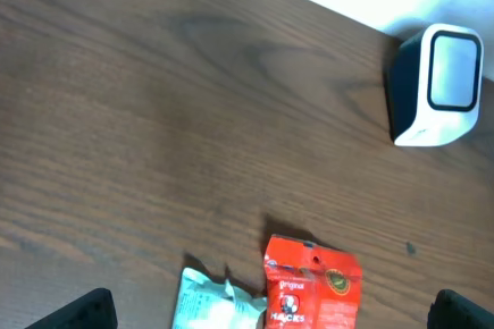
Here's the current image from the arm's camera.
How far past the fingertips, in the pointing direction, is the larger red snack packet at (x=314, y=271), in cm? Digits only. 20.9
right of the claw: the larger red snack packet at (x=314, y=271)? yes
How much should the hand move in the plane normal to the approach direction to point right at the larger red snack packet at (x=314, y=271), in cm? right: 4.3, down: 16.3
